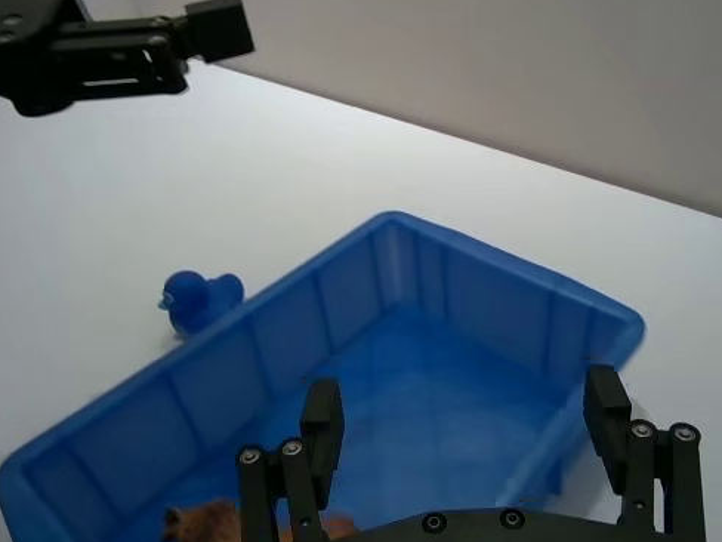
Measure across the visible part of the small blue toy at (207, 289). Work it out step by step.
Physical size ~ 4.8 cm
Edges: (167, 314), (232, 275)
Apparent size = sqrt((232 - 167)**2 + (314 - 275)**2) = 76 px
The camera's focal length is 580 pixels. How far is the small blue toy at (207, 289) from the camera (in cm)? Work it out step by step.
Distance = focal length * physical size / apparent size = 580 * 4.8 / 76 = 36.6 cm
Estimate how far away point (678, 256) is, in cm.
44.3
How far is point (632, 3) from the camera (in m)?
0.449
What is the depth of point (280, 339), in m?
0.326
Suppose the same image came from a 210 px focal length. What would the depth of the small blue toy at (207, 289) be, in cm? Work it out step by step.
Distance = focal length * physical size / apparent size = 210 * 4.8 / 76 = 13.3 cm
